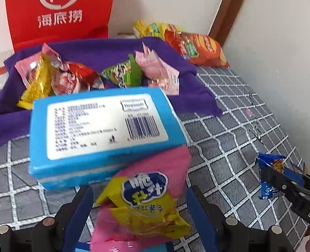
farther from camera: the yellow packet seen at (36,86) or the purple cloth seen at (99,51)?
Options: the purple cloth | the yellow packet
the purple cloth
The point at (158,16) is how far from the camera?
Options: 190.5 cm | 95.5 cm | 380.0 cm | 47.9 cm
47.9 cm
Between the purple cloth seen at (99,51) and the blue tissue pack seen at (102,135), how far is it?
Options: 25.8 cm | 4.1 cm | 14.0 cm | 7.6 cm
25.8 cm
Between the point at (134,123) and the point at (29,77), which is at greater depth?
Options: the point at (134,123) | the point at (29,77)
the point at (29,77)
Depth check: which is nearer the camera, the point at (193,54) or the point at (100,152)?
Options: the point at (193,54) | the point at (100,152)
the point at (100,152)
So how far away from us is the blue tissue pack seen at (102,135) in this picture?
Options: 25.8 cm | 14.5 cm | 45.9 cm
14.5 cm
